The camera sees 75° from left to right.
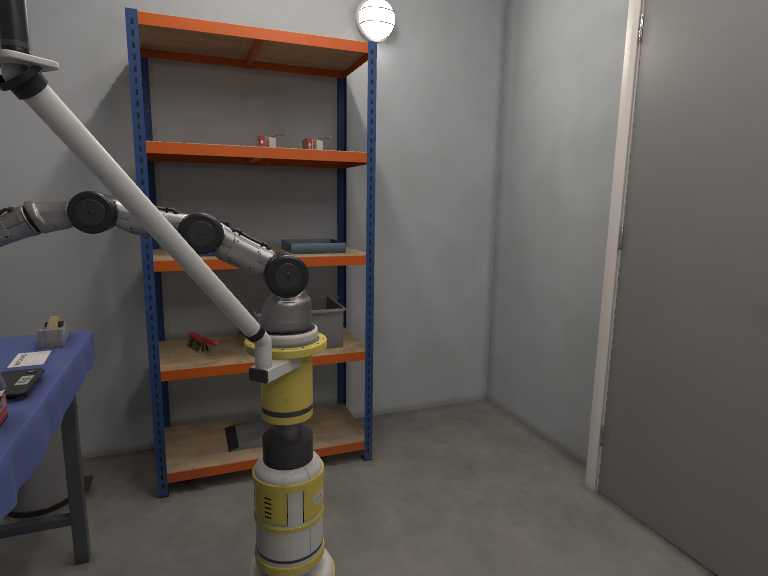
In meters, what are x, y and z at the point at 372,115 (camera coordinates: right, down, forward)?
(-0.047, -0.702, 2.035)

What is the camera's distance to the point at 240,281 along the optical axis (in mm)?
2396

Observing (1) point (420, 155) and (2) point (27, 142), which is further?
(1) point (420, 155)

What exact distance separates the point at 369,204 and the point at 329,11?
995 mm

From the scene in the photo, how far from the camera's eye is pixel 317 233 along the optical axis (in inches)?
98.15

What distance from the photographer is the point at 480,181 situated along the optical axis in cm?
277.6

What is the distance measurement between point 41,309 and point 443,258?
6.280 ft

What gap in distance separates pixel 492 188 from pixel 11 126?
2.245 m

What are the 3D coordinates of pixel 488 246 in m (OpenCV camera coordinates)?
(0.599, -0.238, 2.865)

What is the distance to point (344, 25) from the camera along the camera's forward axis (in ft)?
7.789

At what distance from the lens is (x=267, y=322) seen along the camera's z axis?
1.029m

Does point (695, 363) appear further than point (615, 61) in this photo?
No

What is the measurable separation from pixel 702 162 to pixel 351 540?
5.626 ft

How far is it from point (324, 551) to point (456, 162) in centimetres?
206.2

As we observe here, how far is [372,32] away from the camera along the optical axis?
2360mm

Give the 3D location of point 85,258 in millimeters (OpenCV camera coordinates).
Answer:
(-1281, -127, 2146)

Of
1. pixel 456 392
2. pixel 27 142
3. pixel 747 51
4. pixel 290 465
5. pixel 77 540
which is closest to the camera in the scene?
pixel 290 465

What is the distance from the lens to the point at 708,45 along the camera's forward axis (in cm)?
155.0

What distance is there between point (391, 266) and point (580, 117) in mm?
1141

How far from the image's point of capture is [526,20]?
2518mm

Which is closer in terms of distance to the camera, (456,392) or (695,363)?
(695,363)

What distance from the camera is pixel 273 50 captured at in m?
2.087

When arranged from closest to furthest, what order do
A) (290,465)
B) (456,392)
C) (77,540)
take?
(290,465)
(77,540)
(456,392)
